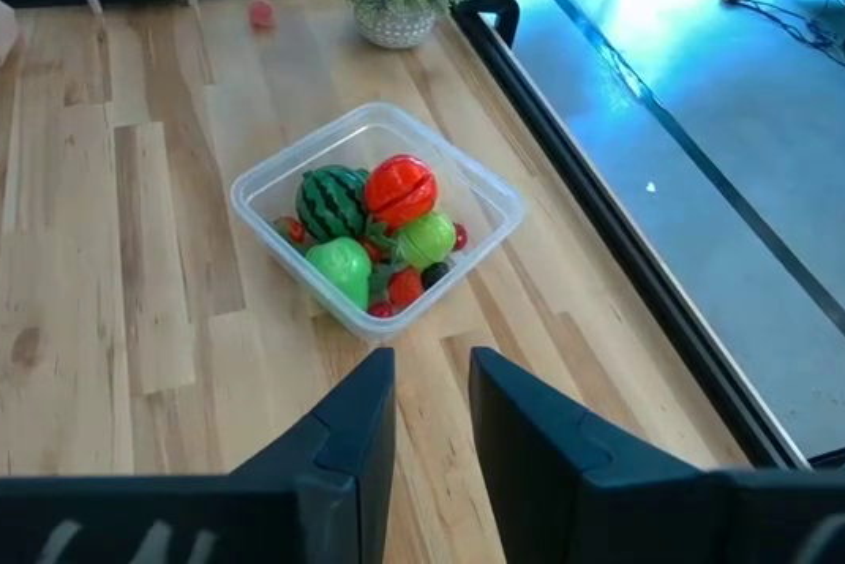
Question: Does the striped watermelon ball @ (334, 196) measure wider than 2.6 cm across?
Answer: yes

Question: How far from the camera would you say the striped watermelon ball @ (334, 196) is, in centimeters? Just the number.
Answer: 39

